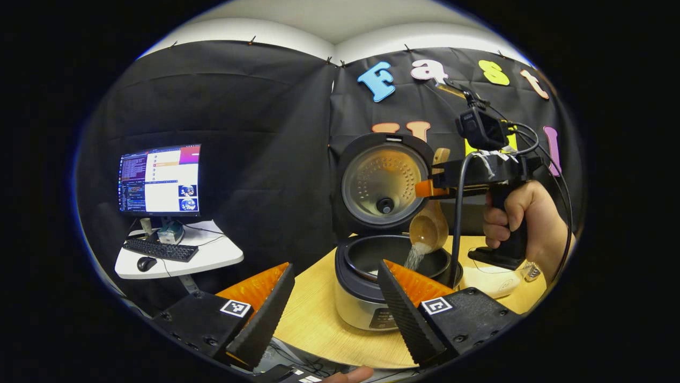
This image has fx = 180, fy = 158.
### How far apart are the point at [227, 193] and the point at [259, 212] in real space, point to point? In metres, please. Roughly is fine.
Roughly 0.20 m

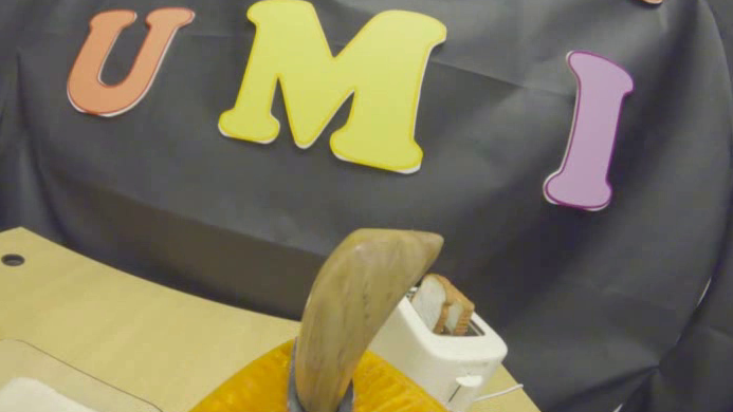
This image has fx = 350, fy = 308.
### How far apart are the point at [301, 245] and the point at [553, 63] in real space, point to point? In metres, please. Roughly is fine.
Roughly 0.56 m

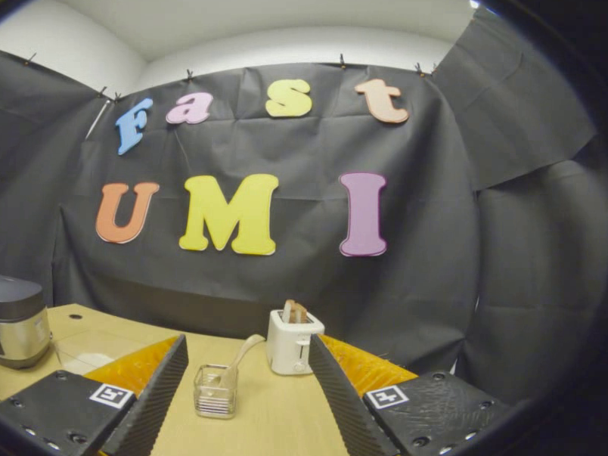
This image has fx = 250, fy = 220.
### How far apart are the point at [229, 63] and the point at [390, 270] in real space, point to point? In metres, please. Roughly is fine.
Roughly 1.57 m

